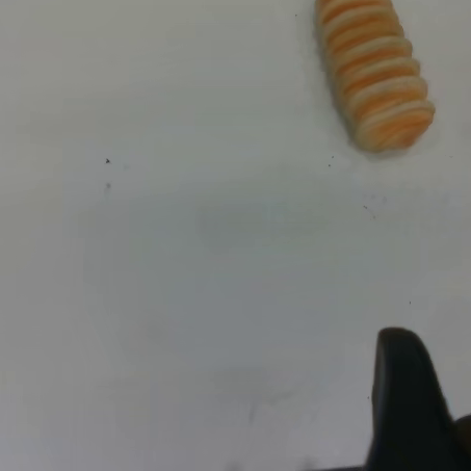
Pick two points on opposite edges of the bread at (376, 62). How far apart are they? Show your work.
Real size ≈ 6.3 cm
Opposite edges: (330, 78), (412, 50)
Apparent size = sqrt((412 - 330)^2 + (78 - 50)^2) = 87 px
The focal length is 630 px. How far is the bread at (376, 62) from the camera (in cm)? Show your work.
Depth = focal length * real size / apparent size = 630 * 6.3 / 87 = 45.6 cm
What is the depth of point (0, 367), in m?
0.426
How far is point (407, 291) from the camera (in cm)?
44.6
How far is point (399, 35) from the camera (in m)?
0.479
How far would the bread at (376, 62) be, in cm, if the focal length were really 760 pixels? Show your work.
Depth = focal length * real size / apparent size = 760 * 6.3 / 87 = 55.0 cm
